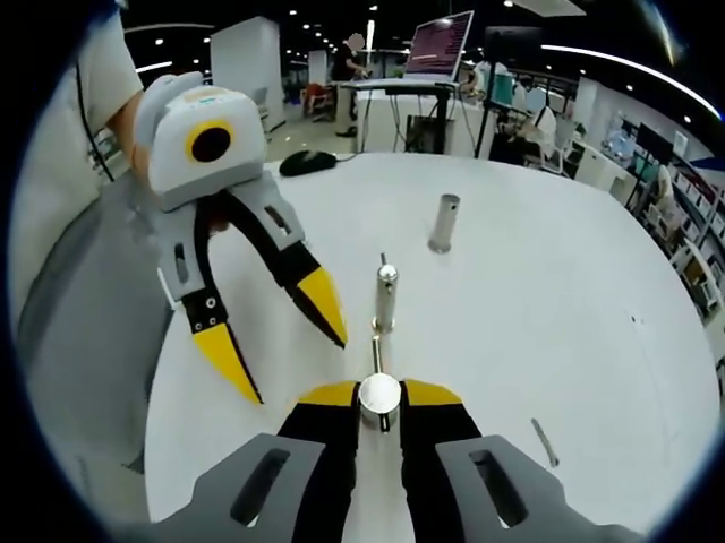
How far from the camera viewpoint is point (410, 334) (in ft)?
0.623

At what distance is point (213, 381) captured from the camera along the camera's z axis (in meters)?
0.148

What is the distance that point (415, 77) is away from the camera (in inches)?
21.79

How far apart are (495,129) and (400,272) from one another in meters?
2.106

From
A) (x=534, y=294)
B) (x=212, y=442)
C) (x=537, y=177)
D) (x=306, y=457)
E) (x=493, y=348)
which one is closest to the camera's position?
(x=306, y=457)

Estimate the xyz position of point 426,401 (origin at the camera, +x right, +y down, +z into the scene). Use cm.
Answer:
(2.0, 4.9, 8.3)

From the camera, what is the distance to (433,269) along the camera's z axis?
240 millimetres

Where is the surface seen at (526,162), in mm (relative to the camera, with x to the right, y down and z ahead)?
(1406, -1057, 1728)

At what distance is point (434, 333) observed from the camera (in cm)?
19.0

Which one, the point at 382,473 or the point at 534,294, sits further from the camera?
the point at 534,294

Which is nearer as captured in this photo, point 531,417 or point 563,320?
point 531,417

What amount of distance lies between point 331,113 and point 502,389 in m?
4.883

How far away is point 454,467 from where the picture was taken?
4.3cm

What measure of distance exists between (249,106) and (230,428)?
0.683 feet

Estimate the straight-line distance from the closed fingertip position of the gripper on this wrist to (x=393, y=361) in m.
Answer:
0.049

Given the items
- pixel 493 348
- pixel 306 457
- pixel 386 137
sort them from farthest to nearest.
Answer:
pixel 386 137 → pixel 493 348 → pixel 306 457

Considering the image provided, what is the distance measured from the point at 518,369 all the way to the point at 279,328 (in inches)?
8.09

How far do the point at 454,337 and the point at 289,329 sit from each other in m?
0.138

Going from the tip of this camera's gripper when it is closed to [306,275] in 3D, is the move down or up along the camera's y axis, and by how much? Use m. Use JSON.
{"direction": "up", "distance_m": 0.062}

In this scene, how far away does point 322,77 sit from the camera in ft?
11.838

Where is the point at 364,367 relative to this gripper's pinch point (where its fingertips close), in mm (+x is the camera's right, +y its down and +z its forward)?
(-12, 7, 44)

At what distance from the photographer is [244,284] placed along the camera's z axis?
8.64 inches

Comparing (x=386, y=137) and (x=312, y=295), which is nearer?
(x=312, y=295)

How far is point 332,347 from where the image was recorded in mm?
180

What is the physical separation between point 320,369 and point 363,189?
279 mm

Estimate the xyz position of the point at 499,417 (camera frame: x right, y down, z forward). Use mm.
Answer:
(92, 107, 138)

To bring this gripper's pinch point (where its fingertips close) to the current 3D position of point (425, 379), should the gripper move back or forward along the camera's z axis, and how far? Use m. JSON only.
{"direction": "forward", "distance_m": 0.037}
